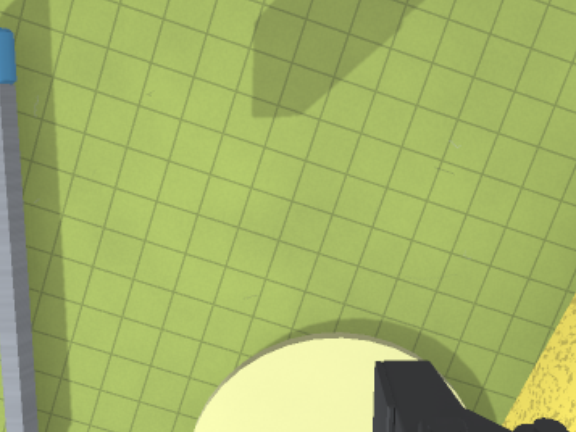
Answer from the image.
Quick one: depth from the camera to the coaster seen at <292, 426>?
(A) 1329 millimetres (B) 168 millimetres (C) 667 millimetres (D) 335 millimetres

B

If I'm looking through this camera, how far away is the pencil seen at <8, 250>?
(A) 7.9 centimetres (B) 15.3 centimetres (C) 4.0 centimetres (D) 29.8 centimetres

B

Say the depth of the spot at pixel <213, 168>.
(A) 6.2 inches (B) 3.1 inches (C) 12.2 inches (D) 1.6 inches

A

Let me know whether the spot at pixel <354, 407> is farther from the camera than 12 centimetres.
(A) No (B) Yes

B

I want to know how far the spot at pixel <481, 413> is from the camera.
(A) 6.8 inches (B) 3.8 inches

A

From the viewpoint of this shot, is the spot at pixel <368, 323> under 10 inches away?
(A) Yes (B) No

A

